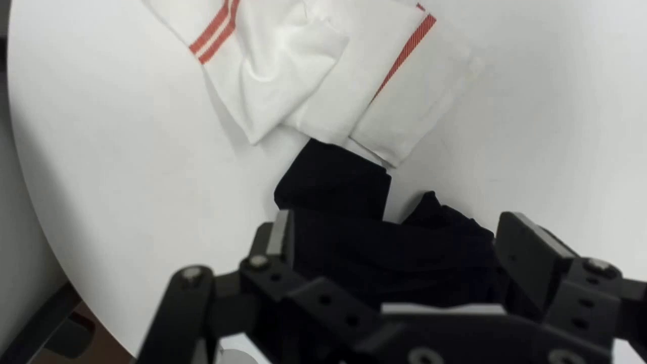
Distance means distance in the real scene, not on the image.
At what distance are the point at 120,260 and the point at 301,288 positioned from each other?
47.7 centimetres

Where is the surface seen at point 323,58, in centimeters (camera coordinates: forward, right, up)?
(35.3, 0.0, 11.8)

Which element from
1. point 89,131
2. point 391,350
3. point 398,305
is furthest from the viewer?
point 89,131

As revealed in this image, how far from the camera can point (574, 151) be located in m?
0.383

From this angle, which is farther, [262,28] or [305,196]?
[305,196]

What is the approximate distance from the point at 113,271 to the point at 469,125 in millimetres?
480

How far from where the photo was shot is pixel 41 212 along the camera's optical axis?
474 mm

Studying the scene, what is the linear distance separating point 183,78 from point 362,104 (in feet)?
0.633

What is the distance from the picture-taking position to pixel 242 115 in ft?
1.190

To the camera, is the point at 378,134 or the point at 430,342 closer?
the point at 430,342

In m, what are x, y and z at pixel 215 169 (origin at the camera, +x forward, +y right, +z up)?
(0.428, -0.126, 0.016)

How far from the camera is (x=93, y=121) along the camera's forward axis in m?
0.423

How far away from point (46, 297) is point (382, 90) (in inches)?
19.91

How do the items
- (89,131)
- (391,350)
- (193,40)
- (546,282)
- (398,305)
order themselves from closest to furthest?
1. (391,350)
2. (546,282)
3. (398,305)
4. (193,40)
5. (89,131)

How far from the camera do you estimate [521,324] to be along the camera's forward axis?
0.309ft

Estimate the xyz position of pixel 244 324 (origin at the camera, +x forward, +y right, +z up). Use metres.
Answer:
(0.113, -0.024, -0.043)

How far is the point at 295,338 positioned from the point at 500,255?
0.104 metres

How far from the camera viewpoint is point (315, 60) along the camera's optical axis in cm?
35.3

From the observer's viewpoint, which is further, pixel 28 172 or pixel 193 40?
pixel 28 172

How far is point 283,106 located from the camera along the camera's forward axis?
353 mm

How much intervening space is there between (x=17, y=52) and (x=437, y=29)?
44.5cm

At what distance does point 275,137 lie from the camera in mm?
407

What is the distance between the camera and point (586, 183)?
394 millimetres
